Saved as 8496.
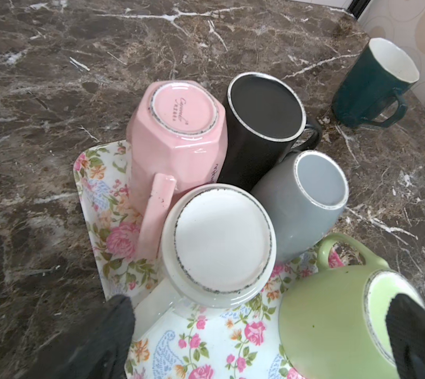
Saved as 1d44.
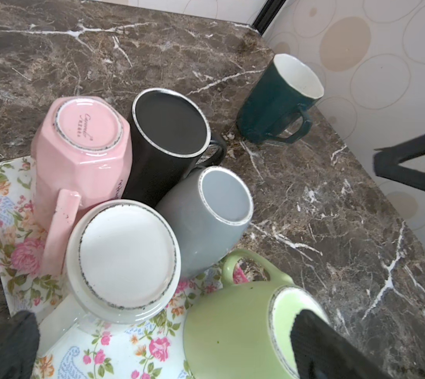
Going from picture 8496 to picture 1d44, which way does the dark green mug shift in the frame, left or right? Left
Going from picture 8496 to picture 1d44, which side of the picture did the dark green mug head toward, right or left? Left
